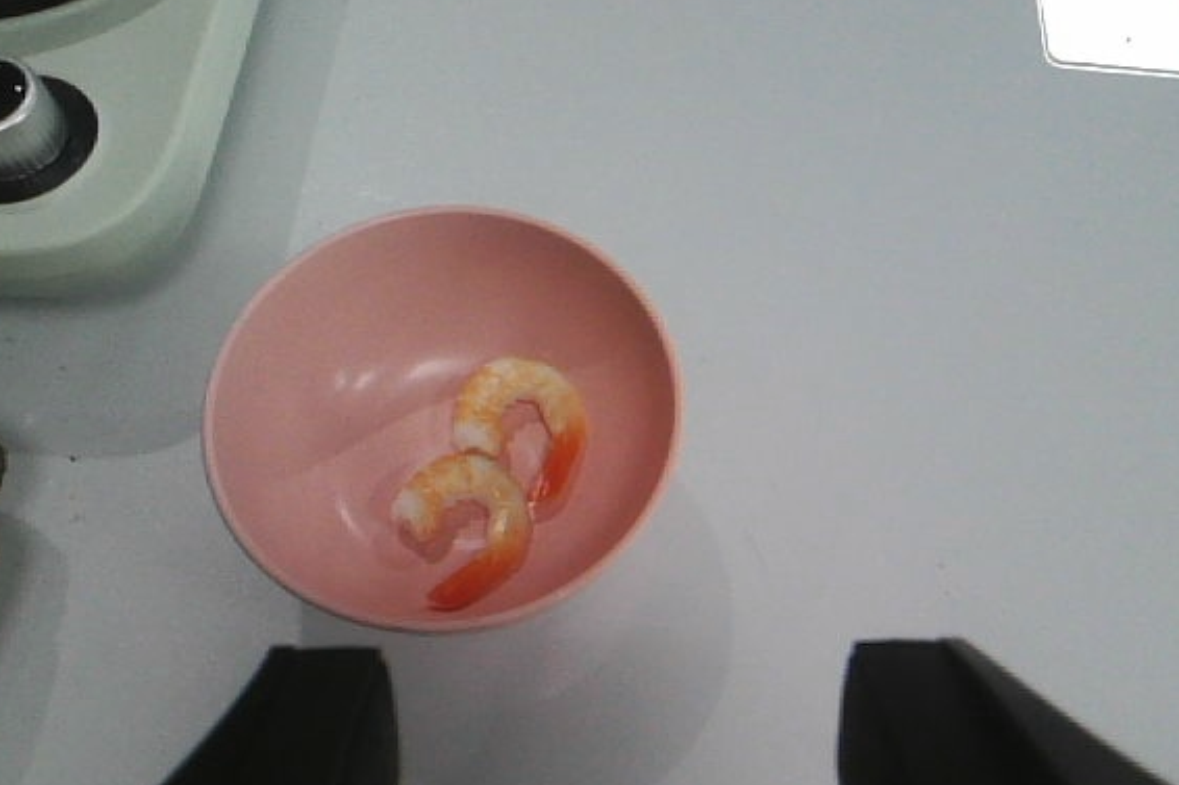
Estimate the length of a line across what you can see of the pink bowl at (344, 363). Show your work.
True size ≈ 13.2 cm
Edges: (205, 419), (678, 419)
Size in the image = 678 − 205 = 473 px
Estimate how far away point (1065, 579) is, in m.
0.335
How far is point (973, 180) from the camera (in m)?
0.403
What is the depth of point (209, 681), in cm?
31.7
